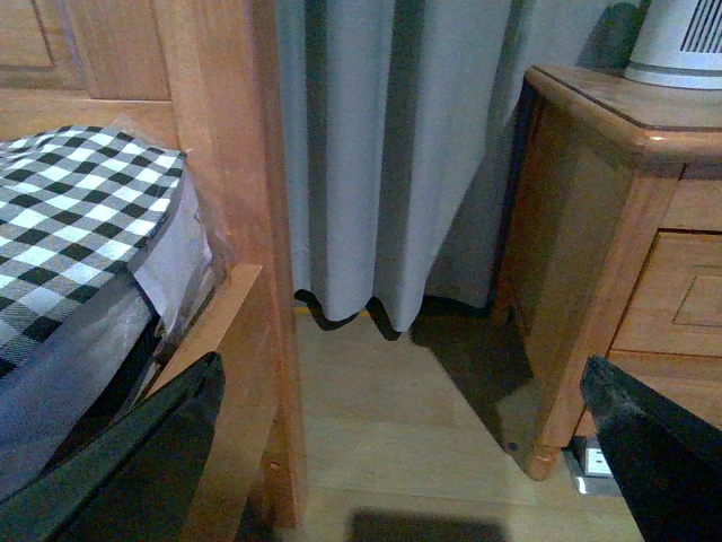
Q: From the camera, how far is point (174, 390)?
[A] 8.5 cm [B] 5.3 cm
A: [A] 8.5 cm
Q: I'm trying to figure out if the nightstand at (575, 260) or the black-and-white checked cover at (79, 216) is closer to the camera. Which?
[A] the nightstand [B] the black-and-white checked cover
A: [B] the black-and-white checked cover
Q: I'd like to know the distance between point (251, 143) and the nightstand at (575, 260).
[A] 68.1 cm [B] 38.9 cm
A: [B] 38.9 cm
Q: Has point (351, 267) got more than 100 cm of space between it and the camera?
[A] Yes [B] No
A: [B] No
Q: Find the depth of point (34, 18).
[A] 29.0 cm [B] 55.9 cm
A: [A] 29.0 cm
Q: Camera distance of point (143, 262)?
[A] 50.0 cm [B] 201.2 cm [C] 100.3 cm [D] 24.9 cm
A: [D] 24.9 cm
